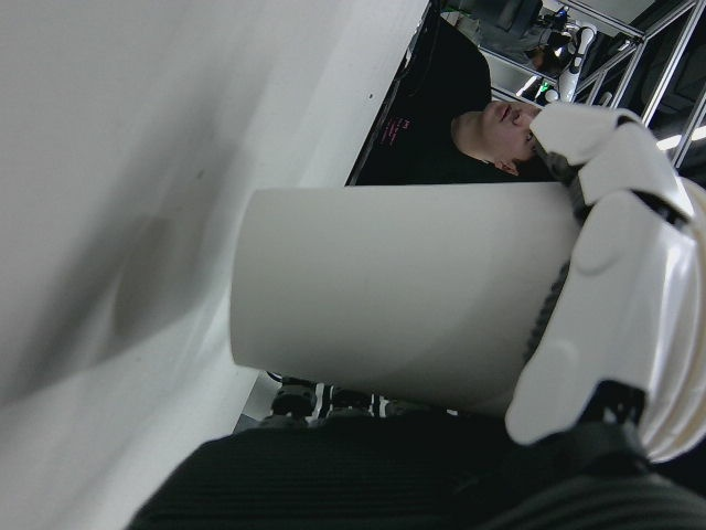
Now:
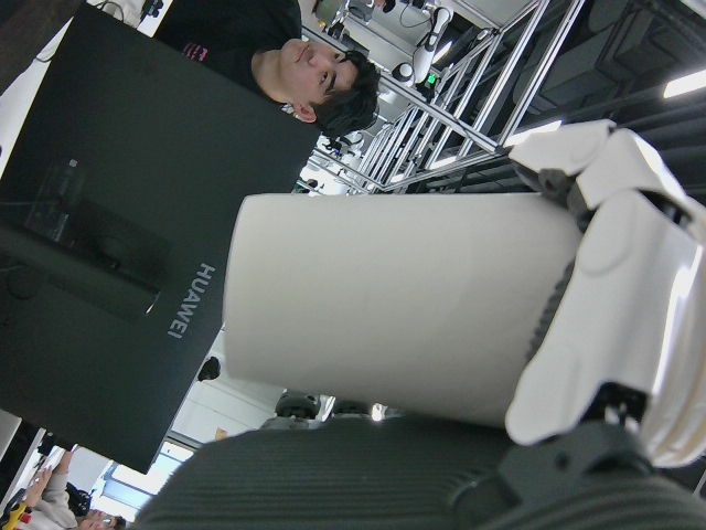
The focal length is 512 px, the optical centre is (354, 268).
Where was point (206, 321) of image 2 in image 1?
hidden
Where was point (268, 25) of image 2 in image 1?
[462, 88]
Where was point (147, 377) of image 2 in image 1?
hidden
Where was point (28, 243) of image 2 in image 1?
hidden
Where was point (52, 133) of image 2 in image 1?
hidden
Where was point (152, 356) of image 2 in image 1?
hidden
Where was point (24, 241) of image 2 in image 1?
hidden
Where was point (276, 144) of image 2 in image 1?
hidden
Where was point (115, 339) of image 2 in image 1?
hidden
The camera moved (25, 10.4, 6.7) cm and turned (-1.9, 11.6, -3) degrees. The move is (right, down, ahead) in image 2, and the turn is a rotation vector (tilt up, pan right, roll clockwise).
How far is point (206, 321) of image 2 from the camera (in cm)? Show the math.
In image 1: hidden, so can't triangulate
Depth by eye ~ 66.2 cm
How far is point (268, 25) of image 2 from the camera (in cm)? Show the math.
In image 1: (462, 88)
Lens distortion: small
Without the rotation = (462, 88) rotated by (1.9, -11.6, 3) degrees = (367, 76)
Disparity in x = 367 - 268 = 99 px
Pixels from centre = 367 - 354 = 13 px
Depth = (focal length * move right - pixels from centre * move ahead) / disparity = (512 * 25 - 13 * 6.7) / 99 = (12800 - 87.1) / 99 = 12712.9 / 99 = 128.4 cm
